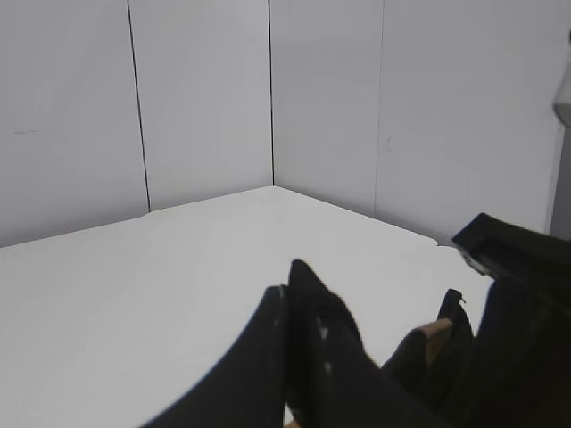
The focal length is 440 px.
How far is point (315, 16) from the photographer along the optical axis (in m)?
0.966

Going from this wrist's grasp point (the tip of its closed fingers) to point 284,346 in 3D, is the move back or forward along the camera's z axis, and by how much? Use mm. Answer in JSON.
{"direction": "back", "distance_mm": 32}

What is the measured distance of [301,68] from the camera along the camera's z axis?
1024 millimetres

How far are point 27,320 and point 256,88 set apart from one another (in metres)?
0.714

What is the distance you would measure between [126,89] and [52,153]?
0.190 meters

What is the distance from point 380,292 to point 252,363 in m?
0.569

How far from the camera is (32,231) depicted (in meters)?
0.862

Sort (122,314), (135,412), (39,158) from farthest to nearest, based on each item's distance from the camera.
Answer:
(39,158) → (122,314) → (135,412)

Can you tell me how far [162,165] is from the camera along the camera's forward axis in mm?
986

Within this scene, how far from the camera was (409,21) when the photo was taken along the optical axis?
79.2 centimetres

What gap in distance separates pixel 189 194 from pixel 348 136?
1.306ft

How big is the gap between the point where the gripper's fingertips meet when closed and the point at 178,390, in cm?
38.3

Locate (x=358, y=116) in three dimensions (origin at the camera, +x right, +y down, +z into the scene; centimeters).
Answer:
(14.7, -18.0, 92.2)

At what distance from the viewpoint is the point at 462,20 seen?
2.355ft

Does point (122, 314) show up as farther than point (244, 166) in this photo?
No

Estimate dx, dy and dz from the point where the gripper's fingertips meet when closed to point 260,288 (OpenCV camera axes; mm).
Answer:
(-44, 96, 526)

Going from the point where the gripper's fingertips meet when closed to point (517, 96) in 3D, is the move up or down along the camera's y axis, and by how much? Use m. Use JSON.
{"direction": "up", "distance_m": 0.192}

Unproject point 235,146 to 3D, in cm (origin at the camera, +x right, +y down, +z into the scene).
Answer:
(-13.2, -13.7, 108.7)

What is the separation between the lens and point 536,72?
645mm

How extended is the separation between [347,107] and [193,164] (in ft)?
1.247

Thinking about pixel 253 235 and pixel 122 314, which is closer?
pixel 122 314

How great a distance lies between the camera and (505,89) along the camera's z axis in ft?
2.240

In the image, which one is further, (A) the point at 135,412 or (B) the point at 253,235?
(B) the point at 253,235

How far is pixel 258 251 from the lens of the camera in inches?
30.70

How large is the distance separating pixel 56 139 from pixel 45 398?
0.546 meters

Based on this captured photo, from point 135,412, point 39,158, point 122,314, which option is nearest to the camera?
point 135,412

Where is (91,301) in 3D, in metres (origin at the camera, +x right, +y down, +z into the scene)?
(-0.282, 0.143, 0.631)
